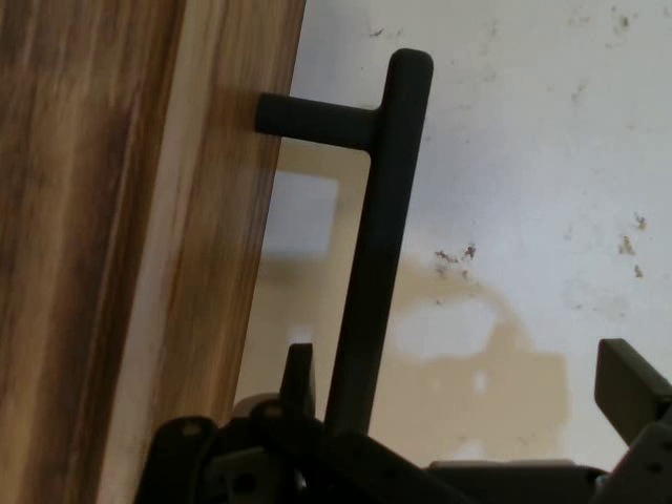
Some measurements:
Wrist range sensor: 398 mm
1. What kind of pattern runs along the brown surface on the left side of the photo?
Streaky wood grain
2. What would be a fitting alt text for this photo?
A robot gripper reaches toward a black bar handle on a brown wooden panel, with a speckled white surface behind it.
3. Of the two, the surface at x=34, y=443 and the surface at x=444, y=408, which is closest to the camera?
surface at x=34, y=443
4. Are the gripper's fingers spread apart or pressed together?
Spread apart
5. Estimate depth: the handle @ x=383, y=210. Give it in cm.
19.9
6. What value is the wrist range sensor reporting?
The wrist range sensor is reporting 398 mm.
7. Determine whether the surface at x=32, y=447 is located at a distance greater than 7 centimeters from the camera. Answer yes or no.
yes
